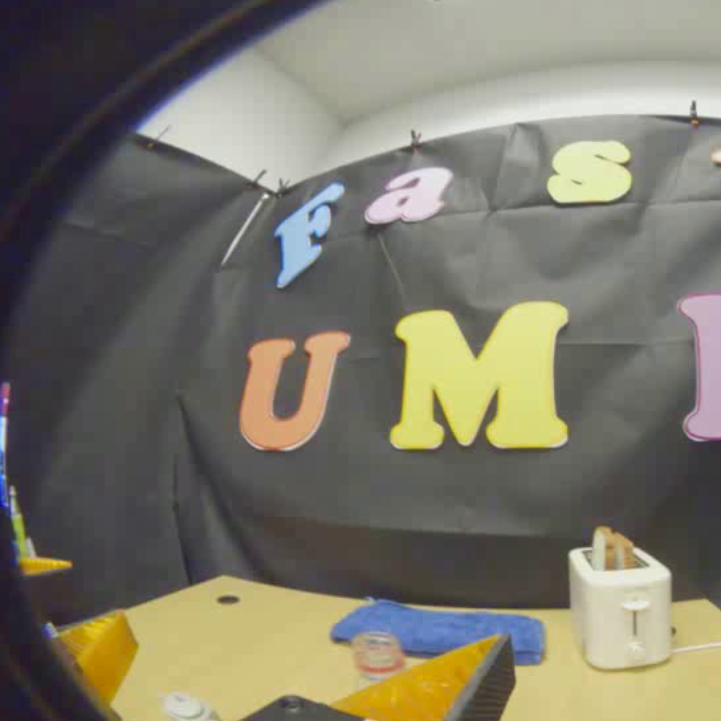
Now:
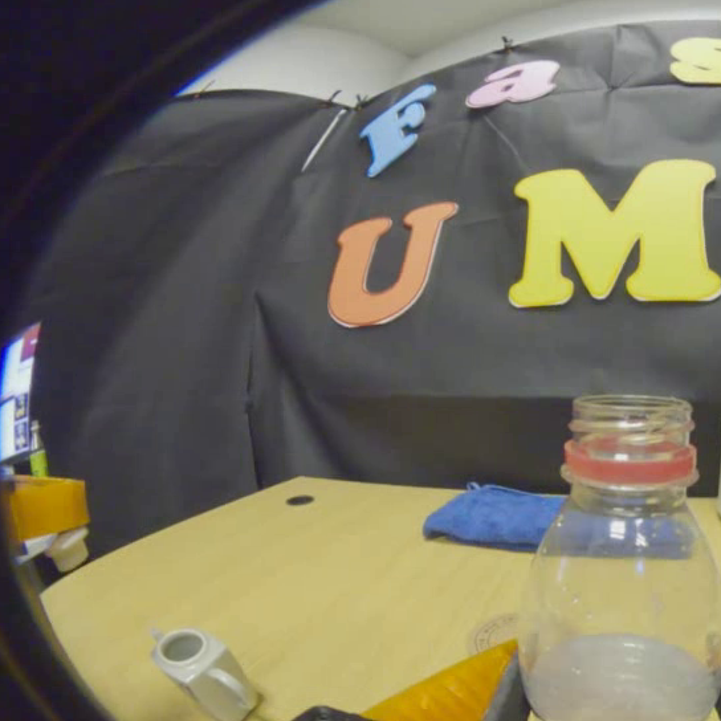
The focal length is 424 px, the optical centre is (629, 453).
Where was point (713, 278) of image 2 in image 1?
[560, 426]
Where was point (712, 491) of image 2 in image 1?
[565, 603]
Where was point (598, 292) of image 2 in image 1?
[463, 439]
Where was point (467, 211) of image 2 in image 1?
[357, 344]
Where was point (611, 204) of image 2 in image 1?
[476, 351]
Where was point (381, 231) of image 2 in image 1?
[285, 353]
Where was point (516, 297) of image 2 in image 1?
[396, 439]
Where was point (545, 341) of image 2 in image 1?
[421, 480]
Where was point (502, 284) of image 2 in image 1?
[385, 424]
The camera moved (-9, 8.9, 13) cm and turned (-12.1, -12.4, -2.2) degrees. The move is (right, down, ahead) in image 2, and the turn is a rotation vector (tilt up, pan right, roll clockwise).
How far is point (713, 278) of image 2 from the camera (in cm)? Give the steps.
Same point in image 1: (560, 426)
Lens distortion: too large to triangulate
Depth ≈ 60.5 cm
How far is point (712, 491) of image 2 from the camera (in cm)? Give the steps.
Same point in image 1: (565, 603)
Lens distortion: too large to triangulate
Depth ≈ 70.1 cm
